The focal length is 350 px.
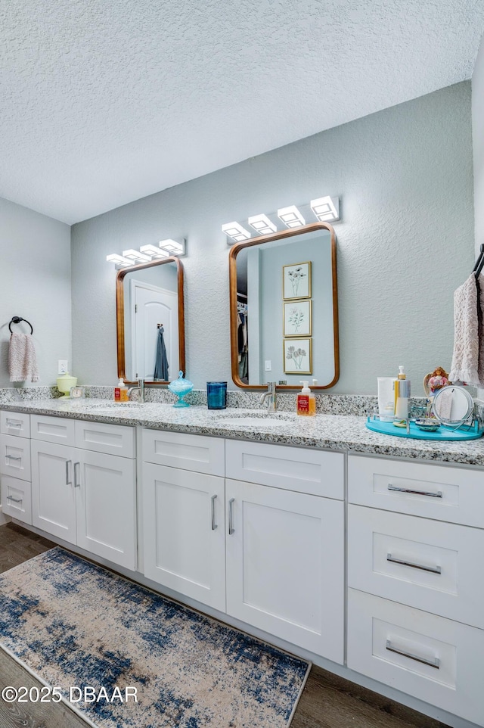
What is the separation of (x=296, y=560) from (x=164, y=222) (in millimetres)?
2245

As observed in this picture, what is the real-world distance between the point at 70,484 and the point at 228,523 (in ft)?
3.59

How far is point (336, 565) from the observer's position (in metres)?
1.19

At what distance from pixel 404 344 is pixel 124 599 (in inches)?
72.1

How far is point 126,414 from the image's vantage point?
1.88m

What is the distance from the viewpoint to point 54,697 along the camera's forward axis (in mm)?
1188

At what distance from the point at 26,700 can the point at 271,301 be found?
1.95m

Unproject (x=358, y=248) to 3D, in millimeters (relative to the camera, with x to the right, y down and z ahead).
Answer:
(601, -597, 1799)

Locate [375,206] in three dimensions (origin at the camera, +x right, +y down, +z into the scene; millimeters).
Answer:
(673, -795, 1753)

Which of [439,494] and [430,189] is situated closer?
[439,494]

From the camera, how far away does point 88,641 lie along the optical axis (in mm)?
1415

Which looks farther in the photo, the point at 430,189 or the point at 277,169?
the point at 277,169

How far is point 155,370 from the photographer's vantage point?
249 cm

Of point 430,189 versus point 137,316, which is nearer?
point 430,189

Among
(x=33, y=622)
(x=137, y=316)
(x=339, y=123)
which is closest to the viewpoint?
(x=33, y=622)

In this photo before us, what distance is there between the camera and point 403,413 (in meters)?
1.39

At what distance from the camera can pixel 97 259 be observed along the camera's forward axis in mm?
2875

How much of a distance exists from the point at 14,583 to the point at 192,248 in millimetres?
2167

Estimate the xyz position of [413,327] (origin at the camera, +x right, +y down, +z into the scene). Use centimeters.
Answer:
(82, -18, 166)

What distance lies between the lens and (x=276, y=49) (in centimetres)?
141

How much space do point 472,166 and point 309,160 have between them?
0.79m

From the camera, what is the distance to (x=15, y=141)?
195 centimetres

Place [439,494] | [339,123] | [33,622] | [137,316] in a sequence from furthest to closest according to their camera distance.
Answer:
[137,316] → [339,123] → [33,622] → [439,494]
